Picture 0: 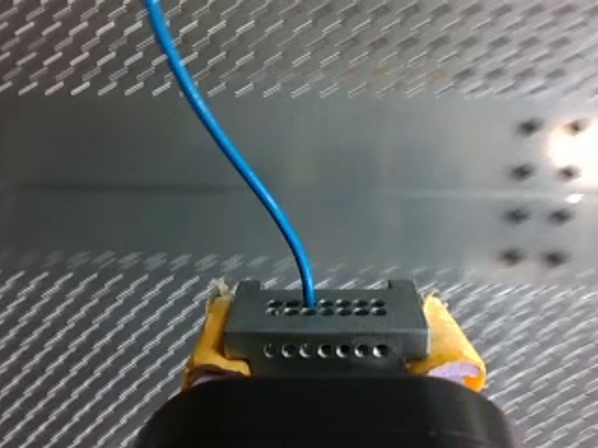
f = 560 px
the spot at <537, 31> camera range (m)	0.374
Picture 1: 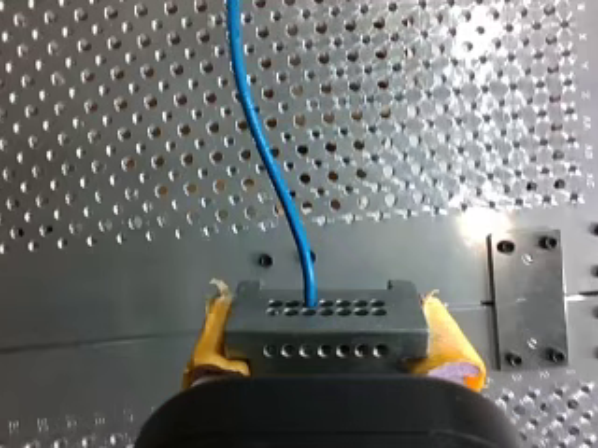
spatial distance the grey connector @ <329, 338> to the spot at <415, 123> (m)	0.310
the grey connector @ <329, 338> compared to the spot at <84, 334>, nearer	grey connector @ <329, 338>
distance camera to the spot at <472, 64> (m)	0.393
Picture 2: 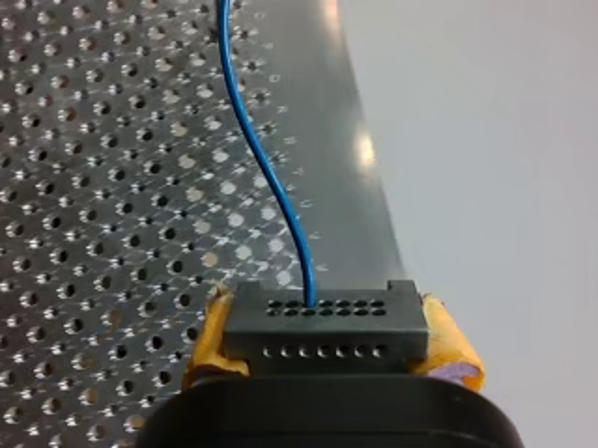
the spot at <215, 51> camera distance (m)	0.345
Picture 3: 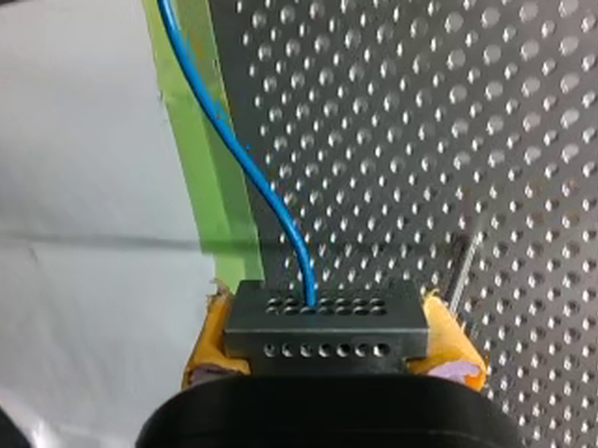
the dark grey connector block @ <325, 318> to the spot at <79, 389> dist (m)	0.550
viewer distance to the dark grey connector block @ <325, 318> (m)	0.113
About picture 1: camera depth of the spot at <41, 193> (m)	0.392
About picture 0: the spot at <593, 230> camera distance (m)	0.394
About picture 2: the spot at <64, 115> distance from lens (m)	0.335
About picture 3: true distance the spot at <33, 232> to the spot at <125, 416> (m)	0.208
